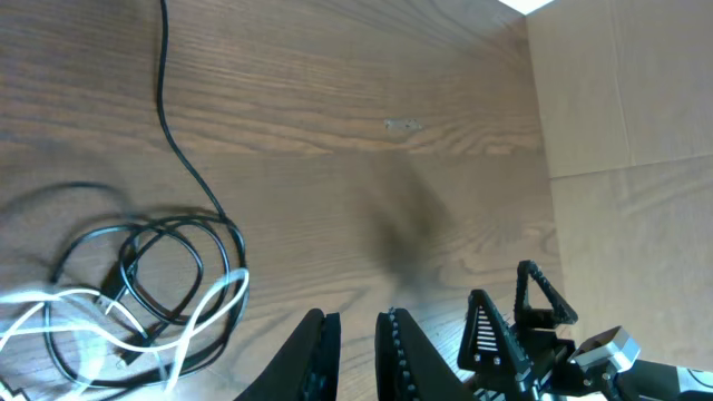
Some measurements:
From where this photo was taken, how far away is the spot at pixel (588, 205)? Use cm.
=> Its depth is about 81.7cm.
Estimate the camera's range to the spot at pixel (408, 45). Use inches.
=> 22.7in from the camera.
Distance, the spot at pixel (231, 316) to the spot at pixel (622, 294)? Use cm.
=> About 82.5cm apart.
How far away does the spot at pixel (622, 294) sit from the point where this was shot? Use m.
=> 0.783m or so.
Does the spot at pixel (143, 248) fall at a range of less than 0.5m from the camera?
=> yes
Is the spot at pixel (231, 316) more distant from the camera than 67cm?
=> no
